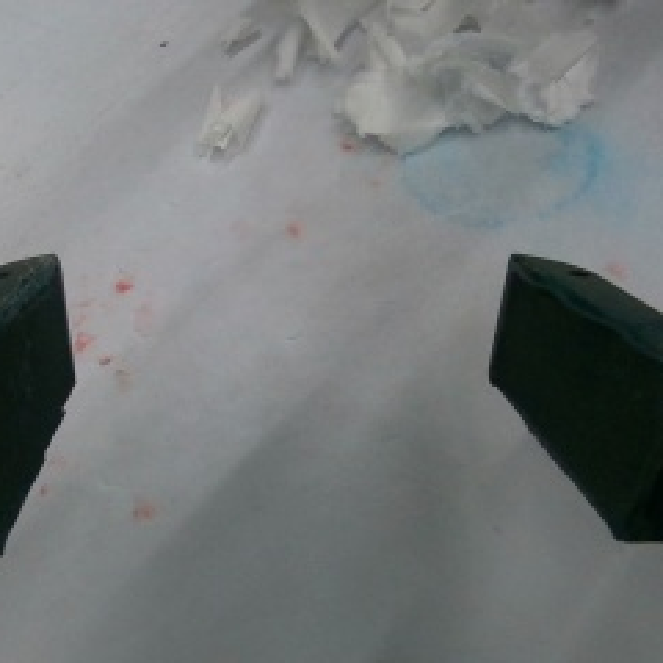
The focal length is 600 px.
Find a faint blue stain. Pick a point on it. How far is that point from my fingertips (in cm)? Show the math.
Where the fingertips would meet: pixel (278, 305), depth: about 10.8 cm
Faint blue stain: pixel (512, 172), depth: about 14.2 cm
Ahead = object depth - fingertip depth = 14.2 - 10.8 = 3.4 cm
Right of the fingertips: about 5.7 cm
Down from the fingertips: about -3.3 cm
Straight-line distance = sqrt(ahead^2 + right^2 + down^2) = sqrt(3.4^2 + 5.7^2 + (-3.3)^2) = 7.4 cm
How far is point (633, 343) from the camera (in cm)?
7.2
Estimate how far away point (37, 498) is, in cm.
13.1
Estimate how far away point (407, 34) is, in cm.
16.6
